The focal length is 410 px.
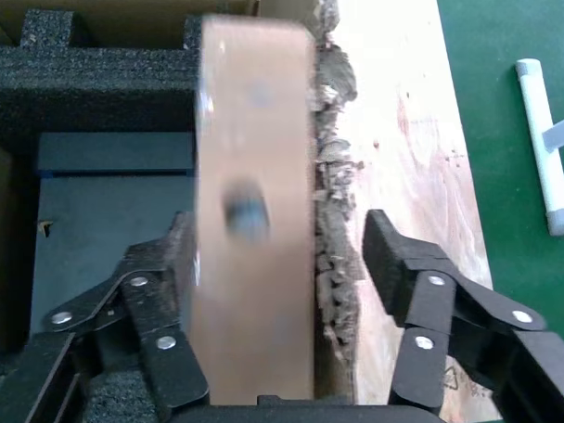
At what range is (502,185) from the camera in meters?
1.170

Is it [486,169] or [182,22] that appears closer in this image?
[182,22]

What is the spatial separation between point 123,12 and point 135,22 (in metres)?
0.015

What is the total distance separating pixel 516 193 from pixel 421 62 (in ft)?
1.501

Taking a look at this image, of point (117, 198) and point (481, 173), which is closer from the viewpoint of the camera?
point (117, 198)

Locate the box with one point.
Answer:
[253,212]

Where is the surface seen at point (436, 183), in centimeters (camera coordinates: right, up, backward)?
(38.3, 7.0, -103.4)

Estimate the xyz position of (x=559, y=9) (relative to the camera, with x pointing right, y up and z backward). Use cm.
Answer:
(85.1, 62.0, -129.7)

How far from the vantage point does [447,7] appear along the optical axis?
1.230m

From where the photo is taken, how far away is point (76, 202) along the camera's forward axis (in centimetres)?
40.6

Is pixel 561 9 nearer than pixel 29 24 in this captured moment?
No

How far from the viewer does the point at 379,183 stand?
3.307 ft

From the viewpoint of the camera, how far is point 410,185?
102.0 centimetres

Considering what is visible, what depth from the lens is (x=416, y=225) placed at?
1.010 meters

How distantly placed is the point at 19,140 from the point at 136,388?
0.283 m

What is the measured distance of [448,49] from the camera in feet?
3.966

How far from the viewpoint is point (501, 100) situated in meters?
1.216

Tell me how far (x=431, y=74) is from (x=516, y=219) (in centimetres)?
46.6
